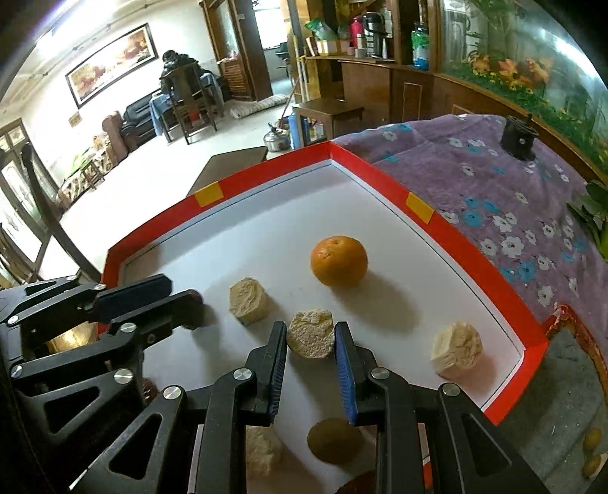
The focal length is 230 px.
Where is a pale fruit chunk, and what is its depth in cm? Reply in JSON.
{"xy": [456, 347], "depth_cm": 9.9}
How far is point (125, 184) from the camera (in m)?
2.009
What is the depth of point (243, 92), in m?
2.815
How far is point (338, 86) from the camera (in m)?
1.551
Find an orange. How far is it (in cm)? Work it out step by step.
Pixel: (338, 259)
Endpoints: (310, 261), (367, 261)
Size in pixels = 367 - 310 = 57 px
Physical size ≈ 3.3 cm
Distance from the camera = focal length · physical size / size in pixels = 230 · 3.3 / 57 = 13.3 cm
